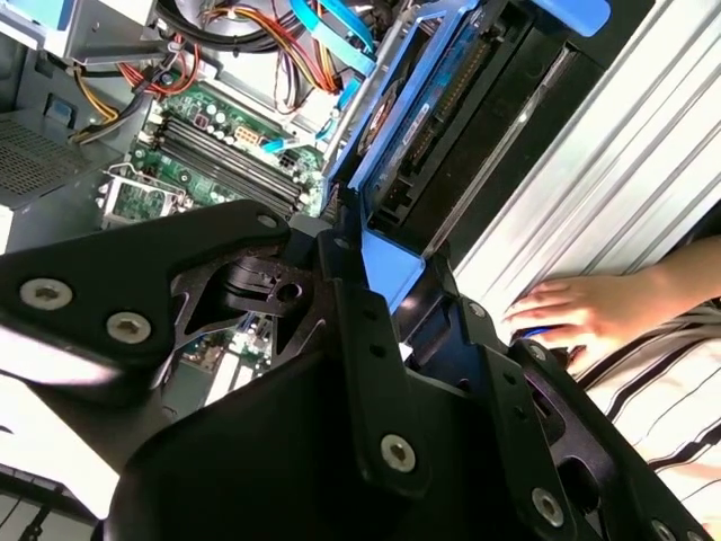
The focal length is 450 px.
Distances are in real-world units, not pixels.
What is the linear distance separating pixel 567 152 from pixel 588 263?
0.125 metres

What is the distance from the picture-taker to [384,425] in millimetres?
68

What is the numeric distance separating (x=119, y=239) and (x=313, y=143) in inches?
13.12

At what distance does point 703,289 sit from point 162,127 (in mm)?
544

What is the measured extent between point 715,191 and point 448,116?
438 millimetres

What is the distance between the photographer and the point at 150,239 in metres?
0.084

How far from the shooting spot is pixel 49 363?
0.061m

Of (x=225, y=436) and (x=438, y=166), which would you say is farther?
(x=438, y=166)

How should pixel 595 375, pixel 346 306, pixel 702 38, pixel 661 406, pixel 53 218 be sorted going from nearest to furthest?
pixel 346 306 < pixel 53 218 < pixel 702 38 < pixel 661 406 < pixel 595 375

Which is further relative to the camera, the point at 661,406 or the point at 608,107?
the point at 661,406

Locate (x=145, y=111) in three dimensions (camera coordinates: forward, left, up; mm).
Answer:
(388, 187, 138)

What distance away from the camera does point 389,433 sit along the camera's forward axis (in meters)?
0.067

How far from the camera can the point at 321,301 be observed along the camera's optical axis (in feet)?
0.318

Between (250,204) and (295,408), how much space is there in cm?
5.6

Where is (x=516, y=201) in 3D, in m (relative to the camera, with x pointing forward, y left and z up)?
(0.437, -0.155, 0.066)

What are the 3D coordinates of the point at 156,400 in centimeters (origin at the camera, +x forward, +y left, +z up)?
(7.0, 3.2, -2.1)

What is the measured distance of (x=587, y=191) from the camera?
1.414 feet

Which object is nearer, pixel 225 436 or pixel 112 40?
pixel 225 436

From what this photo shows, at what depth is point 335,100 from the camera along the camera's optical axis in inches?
15.26

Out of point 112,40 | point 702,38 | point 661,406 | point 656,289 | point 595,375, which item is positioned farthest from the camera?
point 595,375

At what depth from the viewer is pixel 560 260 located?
0.466 meters

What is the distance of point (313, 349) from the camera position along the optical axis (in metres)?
0.093

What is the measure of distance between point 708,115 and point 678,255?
0.472ft
